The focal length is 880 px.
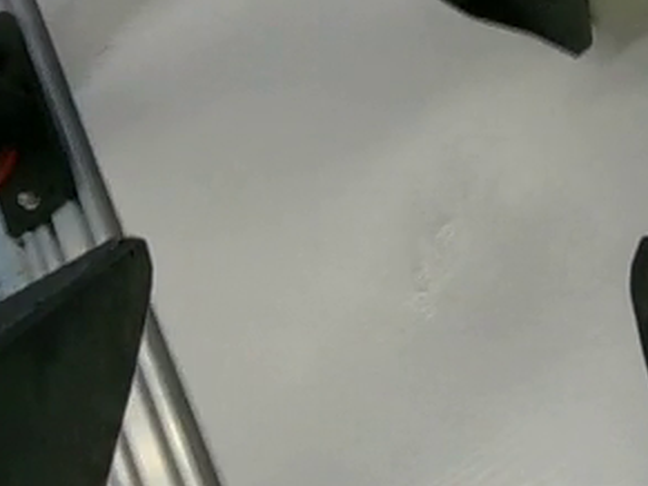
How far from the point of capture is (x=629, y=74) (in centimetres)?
46.0

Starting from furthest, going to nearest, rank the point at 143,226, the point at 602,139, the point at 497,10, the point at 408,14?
the point at 143,226
the point at 408,14
the point at 602,139
the point at 497,10

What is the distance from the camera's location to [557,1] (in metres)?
0.403

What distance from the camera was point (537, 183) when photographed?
0.478 m

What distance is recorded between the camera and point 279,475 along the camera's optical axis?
1.750ft

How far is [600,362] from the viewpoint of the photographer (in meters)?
0.444

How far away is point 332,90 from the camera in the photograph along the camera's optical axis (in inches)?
22.18

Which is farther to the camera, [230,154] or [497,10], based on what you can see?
[230,154]

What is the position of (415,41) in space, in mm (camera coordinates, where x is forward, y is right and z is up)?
(536, 57, 127)

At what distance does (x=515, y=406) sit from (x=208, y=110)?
298 mm

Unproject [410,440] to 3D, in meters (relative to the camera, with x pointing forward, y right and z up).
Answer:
(0.493, 0.049, -0.108)

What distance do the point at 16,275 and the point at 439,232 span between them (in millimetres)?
348

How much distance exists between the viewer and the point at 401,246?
1.694 ft

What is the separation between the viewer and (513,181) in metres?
0.486

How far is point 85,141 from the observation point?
678 mm

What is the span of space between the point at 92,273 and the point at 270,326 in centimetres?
42.9

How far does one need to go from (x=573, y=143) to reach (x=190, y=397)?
290 mm

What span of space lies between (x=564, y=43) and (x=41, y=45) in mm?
463

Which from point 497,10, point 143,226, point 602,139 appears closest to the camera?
point 497,10

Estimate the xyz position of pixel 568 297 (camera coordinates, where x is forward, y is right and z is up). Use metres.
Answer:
(0.458, 0.130, -0.029)

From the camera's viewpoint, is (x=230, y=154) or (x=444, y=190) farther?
(x=230, y=154)

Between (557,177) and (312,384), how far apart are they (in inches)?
7.45

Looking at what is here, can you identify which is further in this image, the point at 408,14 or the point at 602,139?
the point at 408,14
